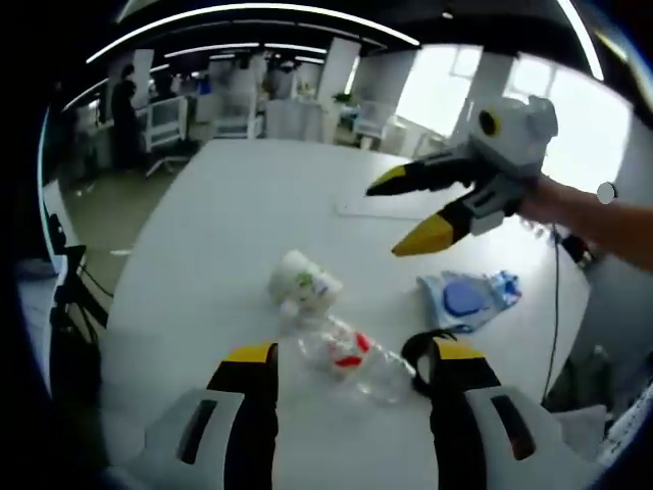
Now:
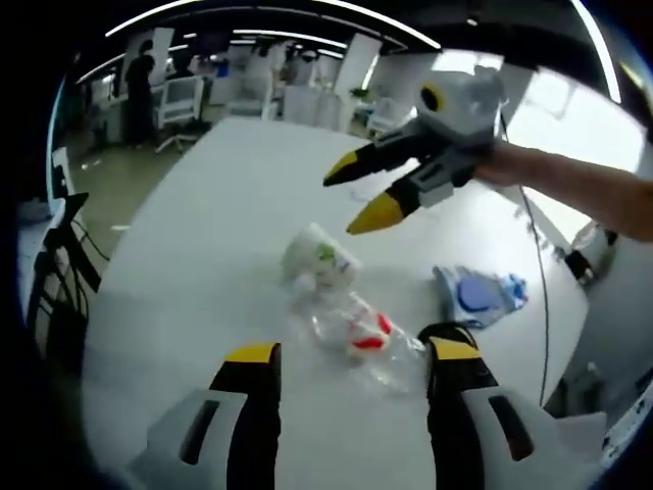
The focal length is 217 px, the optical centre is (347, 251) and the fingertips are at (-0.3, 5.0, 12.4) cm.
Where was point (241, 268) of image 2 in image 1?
[232, 296]
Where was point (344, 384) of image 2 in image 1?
[330, 398]
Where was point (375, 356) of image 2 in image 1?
[356, 373]
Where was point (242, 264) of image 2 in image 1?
[233, 292]
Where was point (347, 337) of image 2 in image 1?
[329, 356]
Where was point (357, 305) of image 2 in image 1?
[336, 327]
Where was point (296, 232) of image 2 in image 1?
[279, 257]
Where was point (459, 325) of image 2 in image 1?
[446, 331]
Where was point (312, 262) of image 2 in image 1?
[292, 290]
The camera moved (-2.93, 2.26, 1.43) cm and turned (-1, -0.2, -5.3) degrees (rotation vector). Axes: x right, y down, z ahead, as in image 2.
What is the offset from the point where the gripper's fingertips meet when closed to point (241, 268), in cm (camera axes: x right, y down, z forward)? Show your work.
In image 1: (232, 296)
Lens distortion: too large to triangulate
Estimated depth ≈ 25.9 cm
Right of the camera ≈ -13.9 cm
Down from the camera ≈ 2.2 cm
Offset = (right, down, depth) - fingertips = (-13.9, 2.2, 25.9) - (-0.3, 5.0, 12.4) = (-13.6, -2.8, 13.5) cm
Would the fingertips close on that exact spot? no
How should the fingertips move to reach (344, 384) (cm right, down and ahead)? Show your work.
In image 1: (330, 398)
Lens distortion: too large to triangulate
Estimated depth ≈ 20.0 cm
Right of the camera ≈ -0.3 cm
Down from the camera ≈ 14.0 cm
Offset = (right, down, depth) - fingertips = (-0.3, 14.0, 20.0) - (-0.3, 5.0, 12.4) = (0.0, 9.0, 7.6) cm
Would the fingertips close on that exact spot? no
